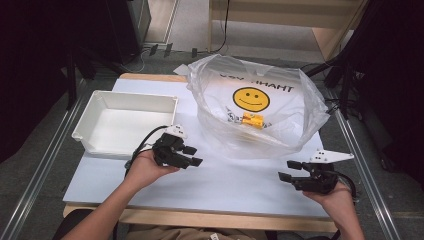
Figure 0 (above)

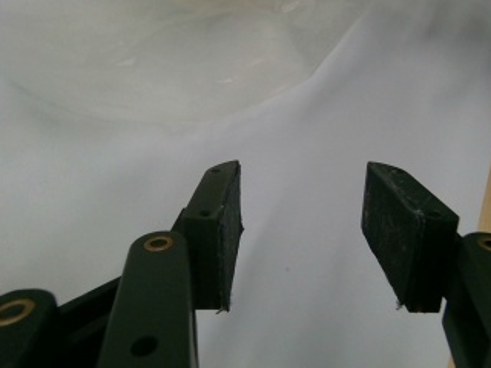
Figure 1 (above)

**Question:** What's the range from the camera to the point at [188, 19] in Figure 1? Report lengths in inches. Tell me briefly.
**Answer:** Roughly 9.4 inches from the viewpoint.

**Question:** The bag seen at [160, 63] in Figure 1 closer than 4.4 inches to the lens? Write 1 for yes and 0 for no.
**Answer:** 0

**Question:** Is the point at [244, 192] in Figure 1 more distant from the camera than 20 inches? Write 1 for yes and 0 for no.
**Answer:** 0

